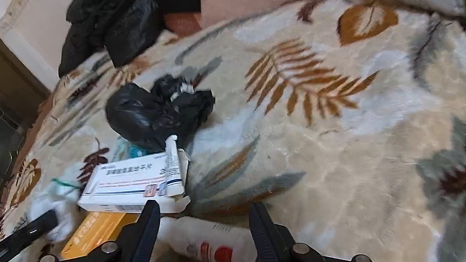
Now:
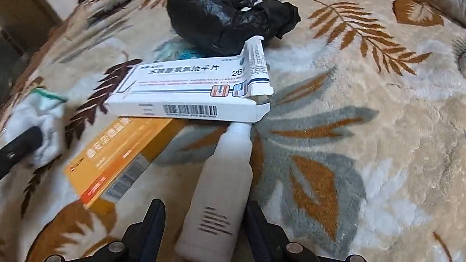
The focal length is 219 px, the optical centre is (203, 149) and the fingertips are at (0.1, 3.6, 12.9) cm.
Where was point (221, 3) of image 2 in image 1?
[140, 110]
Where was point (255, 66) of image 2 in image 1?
[169, 169]
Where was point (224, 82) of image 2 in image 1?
[153, 181]
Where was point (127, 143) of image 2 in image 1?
[99, 233]
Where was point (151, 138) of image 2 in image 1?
[114, 228]
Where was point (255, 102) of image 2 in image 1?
[174, 199]
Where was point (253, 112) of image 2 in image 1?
[177, 206]
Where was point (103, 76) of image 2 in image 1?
[82, 164]
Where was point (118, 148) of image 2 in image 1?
[93, 237]
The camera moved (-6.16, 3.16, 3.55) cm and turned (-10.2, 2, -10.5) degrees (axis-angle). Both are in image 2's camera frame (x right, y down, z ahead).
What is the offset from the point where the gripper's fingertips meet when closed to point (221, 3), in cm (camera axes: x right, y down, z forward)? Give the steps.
Same point in image 1: (140, 110)
Lens distortion: noticeable, but triangulation still works here
Corrected for the turn = (140, 110) rotated by (10.2, -2, 10.5) degrees = (140, 55)
Disparity in x = 140 - 221 = -81 px
Pixels from centre = 140 - 203 = -63 px
Depth = (focal length · move right - pixels from centre · move ahead) / disparity = (219 · (-6.16) - (-63) · 3.55) / (-81) = (-1349.04 - (-223.65)) / (-81) = -1125.39 / (-81) = 13.9 cm
Right of the camera ≈ 1.3 cm
Down from the camera ≈ -11.1 cm
From the fingertips = (right, down, depth) - fingertips = (1.3, -11.1, 13.9) - (0.1, 3.6, 12.9) = (1.2, -14.7, 1.0) cm
Is that point where the fingertips would close? no
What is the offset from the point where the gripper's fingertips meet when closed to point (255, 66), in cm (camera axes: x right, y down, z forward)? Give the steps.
Same point in image 1: (169, 169)
Lens distortion: small
Corrected for the turn = (169, 169) rotated by (10.2, -2, 10.5) degrees = (162, 123)
Disparity in x = 162 - 255 = -93 px
Pixels from centre = 162 - 203 = -41 px
Depth = (focal length · move right - pixels from centre · move ahead) / disparity = (219 · (-6.16) - (-41) · 3.55) / (-93) = (-1349.04 - (-145.55)) / (-93) = -1203.49 / (-93) = 12.9 cm
Right of the camera ≈ 3.3 cm
Down from the camera ≈ -5.3 cm
From the fingertips = (right, down, depth) - fingertips = (3.3, -5.3, 12.9) - (0.1, 3.6, 12.9) = (3.2, -8.9, 0.0) cm
Is that point where the fingertips would close? no
